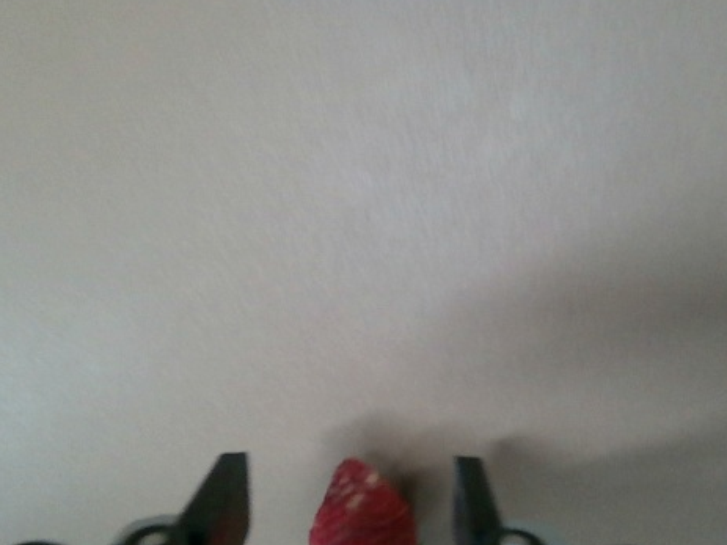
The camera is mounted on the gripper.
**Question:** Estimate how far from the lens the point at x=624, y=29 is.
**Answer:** 15.5cm.

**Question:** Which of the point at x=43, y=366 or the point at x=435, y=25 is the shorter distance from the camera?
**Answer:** The point at x=435, y=25.

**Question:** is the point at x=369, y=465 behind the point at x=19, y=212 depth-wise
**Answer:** No.

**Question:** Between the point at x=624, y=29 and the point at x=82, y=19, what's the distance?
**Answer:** 18.6cm.

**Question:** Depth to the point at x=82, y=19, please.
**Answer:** 22.3cm.

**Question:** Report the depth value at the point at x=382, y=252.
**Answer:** 18.7cm.

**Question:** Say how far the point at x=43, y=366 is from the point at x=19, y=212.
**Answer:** 6.1cm.

